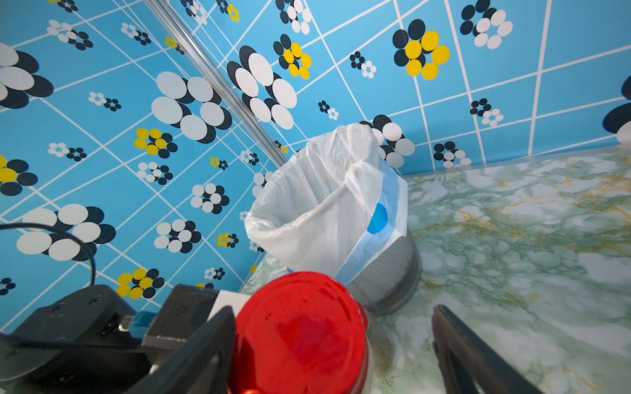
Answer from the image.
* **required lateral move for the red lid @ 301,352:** left
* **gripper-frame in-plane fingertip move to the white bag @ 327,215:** left 2 millimetres and down 51 millimetres
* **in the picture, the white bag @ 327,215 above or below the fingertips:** above
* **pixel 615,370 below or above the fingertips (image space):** below
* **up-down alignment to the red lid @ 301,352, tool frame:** down 8 millimetres
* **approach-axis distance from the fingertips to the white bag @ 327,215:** 160 millimetres
